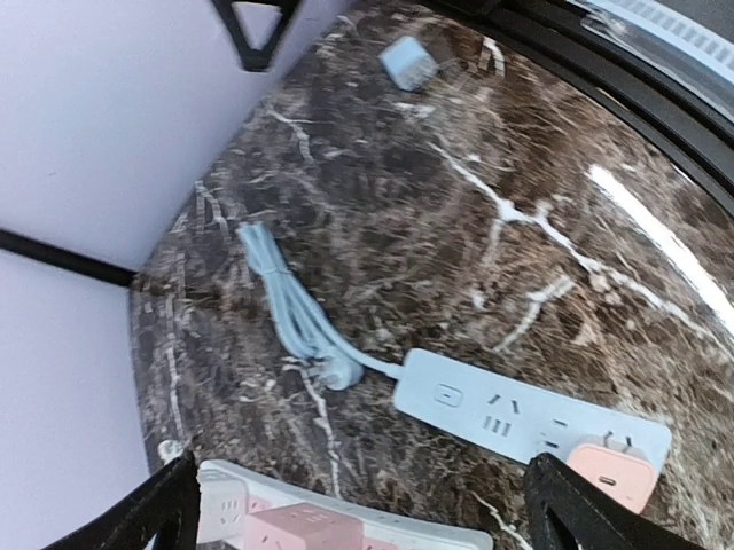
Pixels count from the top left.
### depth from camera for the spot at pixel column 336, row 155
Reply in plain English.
The depth is 39.7 cm.

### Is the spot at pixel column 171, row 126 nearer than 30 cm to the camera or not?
No.

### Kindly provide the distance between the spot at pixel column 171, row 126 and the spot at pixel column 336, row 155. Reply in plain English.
36.7 cm or so.

